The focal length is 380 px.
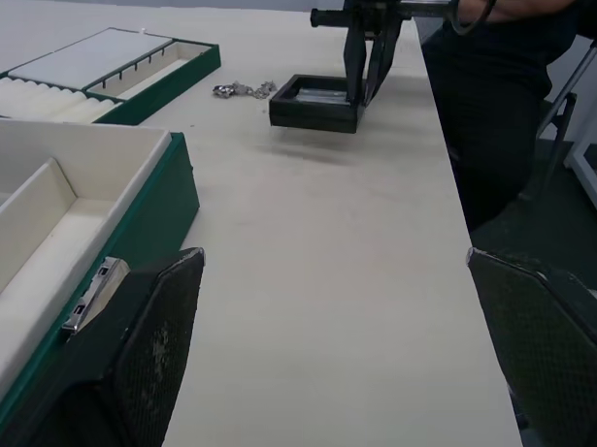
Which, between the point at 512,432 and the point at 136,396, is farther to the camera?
the point at 512,432

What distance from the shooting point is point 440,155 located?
301 millimetres

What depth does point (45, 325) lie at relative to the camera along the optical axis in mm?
129

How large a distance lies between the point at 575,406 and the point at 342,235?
177 millimetres

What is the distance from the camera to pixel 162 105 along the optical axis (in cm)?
36.4

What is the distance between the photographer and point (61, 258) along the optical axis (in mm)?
219

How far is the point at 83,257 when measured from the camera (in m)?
0.146

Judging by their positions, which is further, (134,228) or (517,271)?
(134,228)

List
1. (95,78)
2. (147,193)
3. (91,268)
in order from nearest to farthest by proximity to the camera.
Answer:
(91,268) → (147,193) → (95,78)

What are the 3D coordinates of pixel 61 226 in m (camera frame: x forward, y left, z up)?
(0.237, 0.146, -0.002)

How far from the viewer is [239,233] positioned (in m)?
0.239

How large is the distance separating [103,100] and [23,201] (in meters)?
0.156

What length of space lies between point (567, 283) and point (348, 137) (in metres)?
0.265

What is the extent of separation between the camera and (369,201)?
0.261 meters

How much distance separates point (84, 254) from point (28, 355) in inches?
1.55

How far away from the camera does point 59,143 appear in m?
0.230

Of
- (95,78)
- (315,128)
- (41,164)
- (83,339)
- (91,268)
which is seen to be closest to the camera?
(83,339)

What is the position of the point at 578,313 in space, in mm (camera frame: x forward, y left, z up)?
(64, -47, -15)

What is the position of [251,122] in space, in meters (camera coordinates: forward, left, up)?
(0.342, 0.042, 0.090)

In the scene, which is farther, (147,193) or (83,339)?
(147,193)

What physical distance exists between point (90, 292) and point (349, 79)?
23.6 cm

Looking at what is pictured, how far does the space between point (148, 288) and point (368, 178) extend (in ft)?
0.749

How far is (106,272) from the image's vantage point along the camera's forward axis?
15.1cm
